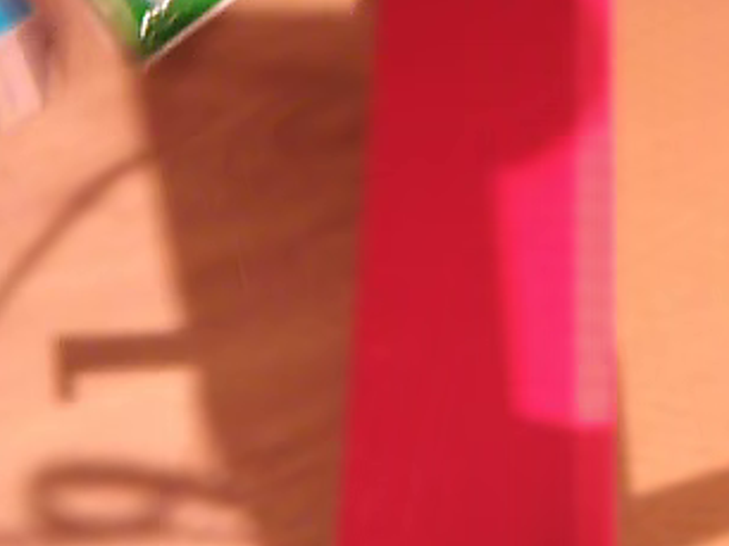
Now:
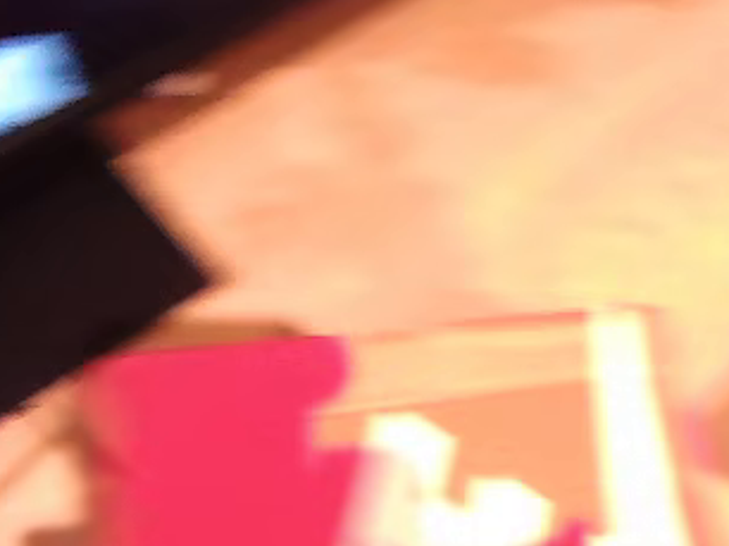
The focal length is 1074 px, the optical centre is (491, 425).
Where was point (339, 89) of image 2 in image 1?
out of view
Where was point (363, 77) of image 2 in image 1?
out of view
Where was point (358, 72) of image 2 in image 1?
out of view
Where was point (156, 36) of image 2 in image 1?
out of view
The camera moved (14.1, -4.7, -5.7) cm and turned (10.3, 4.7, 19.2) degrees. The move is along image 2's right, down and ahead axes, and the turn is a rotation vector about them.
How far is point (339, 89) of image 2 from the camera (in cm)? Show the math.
Match in image 1: out of view, so can't triangulate
Estimated depth ~ 57.8 cm
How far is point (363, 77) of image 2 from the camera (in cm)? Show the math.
Match in image 1: out of view, so can't triangulate
Estimated depth ~ 58.3 cm
